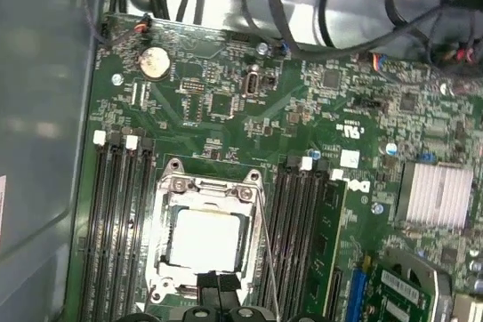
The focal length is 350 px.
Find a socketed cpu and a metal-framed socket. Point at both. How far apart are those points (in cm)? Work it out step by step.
Socketed cpu: pixel (203, 239), depth ≈ 24.3 cm
Metal-framed socket: pixel (207, 189), depth ≈ 24.3 cm
Offset across the image ≈ 3.4 cm
Depth offset = 24.3 - 24.3 = 0.0 cm
Distance = √(offset across the image² + depth offset²) = √(3.4² + 0.0²) = 3.4 cm
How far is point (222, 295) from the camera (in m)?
0.14
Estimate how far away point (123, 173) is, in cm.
24.2
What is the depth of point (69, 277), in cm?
24.7
